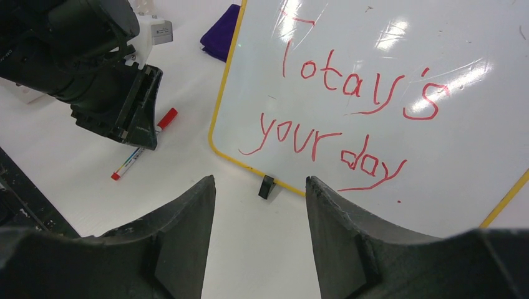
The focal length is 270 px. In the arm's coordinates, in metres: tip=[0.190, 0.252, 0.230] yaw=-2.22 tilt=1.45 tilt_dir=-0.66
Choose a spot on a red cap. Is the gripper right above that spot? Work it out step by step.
Red cap: at (171, 114)
Spot straight below the gripper: (250, 258)
Error right in the picture ≈ -0.131 m
Error up in the picture ≈ 0.213 m
Picture right, in the arm's axes = (cos(yaw), sin(yaw)) = (cos(-2.22), sin(-2.22)) = (-0.605, -0.797)
Picture up, in the arm's axes = (-sin(yaw), cos(yaw)) = (0.797, -0.605)
Move = error right × picture right + error up × picture up = -0.131 × (-0.605, -0.797) + 0.213 × (0.797, -0.605) = (0.249, -0.024) m
Goal = tip + move = (0.190, 0.252) + (0.249, -0.024) = (0.439, 0.228) m
Length of the move = √(0.249² + (-0.024)²) = 0.250 m
Lined up (within 0.02 m)? 0.250 ≥ 0.02, so no
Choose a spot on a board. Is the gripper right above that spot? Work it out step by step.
Board: at (373, 102)
Spot straight below the gripper: (250, 258)
Error right in the picture ≈ 0.129 m
Error up in the picture ≈ 0.137 m
Picture right, in the arm's axes = (cos(yaw), sin(yaw)) = (cos(-2.22), sin(-2.22)) = (-0.605, -0.797)
Picture up, in the arm's axes = (-sin(yaw), cos(yaw)) = (0.797, -0.605)
Move = error right × picture right + error up × picture up = 0.129 × (-0.605, -0.797) + 0.137 × (0.797, -0.605) = (0.031, -0.186) m
Goal = tip + move = (0.190, 0.252) + (0.031, -0.186) = (0.221, 0.066) m
Length of the move = √(0.031² + (-0.186)²) = 0.189 m
Lined up (within 0.02 m)? 0.189 ≥ 0.02, so no
